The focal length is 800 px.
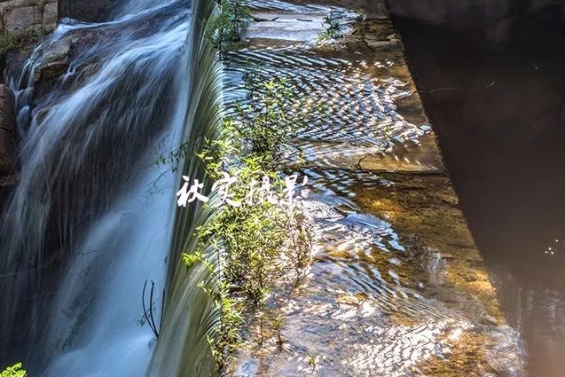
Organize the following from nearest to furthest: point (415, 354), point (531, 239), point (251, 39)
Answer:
point (415, 354) < point (531, 239) < point (251, 39)

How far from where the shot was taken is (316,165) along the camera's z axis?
4.05 meters

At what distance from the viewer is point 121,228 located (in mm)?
6625

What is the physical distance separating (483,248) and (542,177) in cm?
92

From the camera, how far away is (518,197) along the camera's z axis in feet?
16.3

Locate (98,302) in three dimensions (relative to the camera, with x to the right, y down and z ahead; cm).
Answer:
(-148, 92, 632)

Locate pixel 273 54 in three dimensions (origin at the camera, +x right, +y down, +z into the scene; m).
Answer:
(-0.06, -0.89, 5.30)

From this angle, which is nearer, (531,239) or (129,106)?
(531,239)

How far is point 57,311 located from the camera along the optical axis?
6.89 m

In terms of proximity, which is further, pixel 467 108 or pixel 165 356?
pixel 467 108

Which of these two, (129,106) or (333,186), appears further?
(129,106)

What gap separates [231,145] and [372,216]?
83cm

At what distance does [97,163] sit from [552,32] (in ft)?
14.0

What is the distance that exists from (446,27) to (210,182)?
3.84 meters

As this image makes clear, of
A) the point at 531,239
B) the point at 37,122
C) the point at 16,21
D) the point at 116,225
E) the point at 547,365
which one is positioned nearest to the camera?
the point at 547,365

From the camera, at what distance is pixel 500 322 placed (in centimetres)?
310

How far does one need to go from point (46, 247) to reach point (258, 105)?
3.74 meters

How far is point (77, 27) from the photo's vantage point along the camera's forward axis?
9711 millimetres

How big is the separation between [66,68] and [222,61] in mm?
4226

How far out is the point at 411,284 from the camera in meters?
3.27

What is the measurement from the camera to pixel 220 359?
2.84 m

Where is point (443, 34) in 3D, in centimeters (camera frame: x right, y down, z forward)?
(139, -133, 699)

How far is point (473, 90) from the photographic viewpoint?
617 cm
